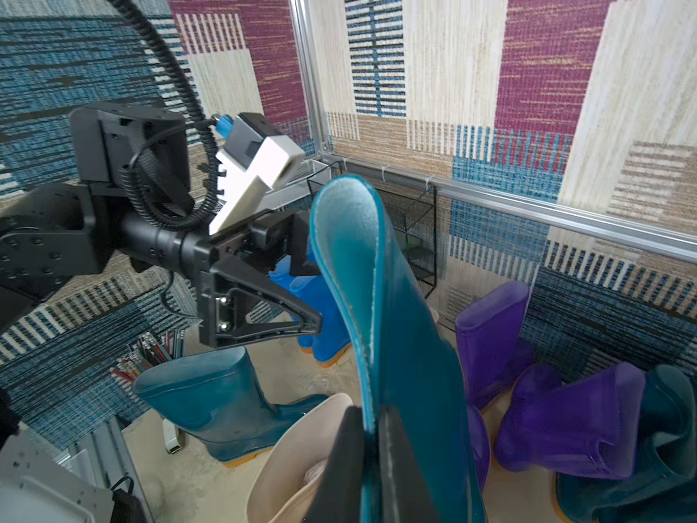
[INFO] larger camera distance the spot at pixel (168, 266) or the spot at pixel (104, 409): the spot at pixel (104, 409)
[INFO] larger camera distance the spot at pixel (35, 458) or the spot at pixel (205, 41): the spot at pixel (205, 41)
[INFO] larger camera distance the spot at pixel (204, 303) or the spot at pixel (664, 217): the spot at pixel (664, 217)
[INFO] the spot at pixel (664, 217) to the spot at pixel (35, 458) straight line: 91.6 cm
